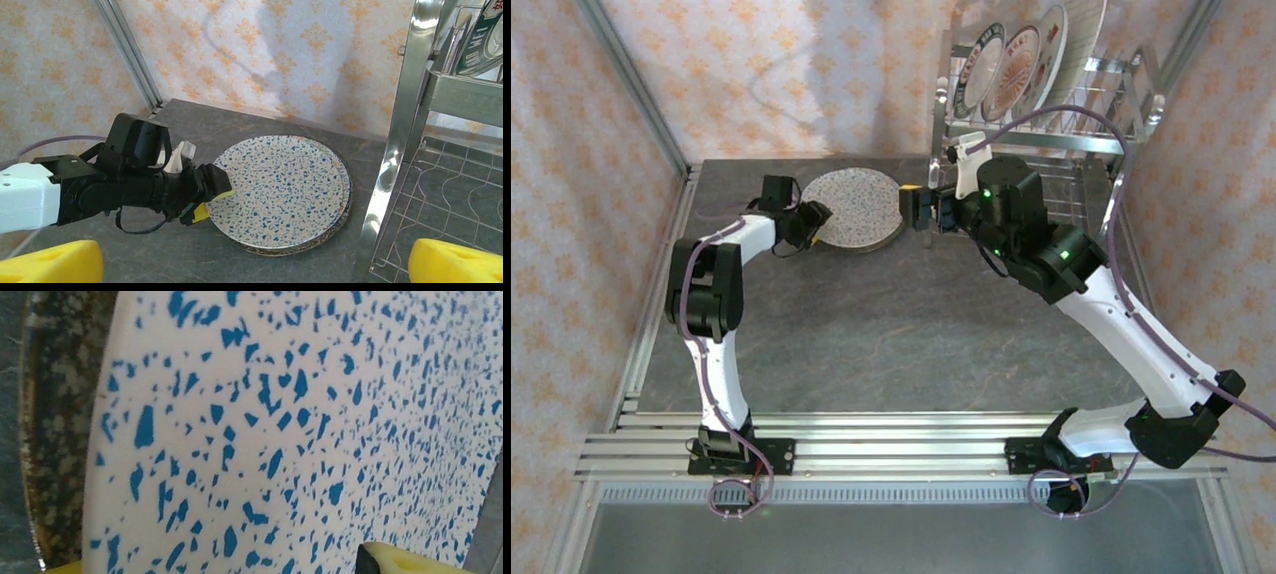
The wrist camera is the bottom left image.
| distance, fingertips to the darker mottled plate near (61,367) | 2.3 inches |
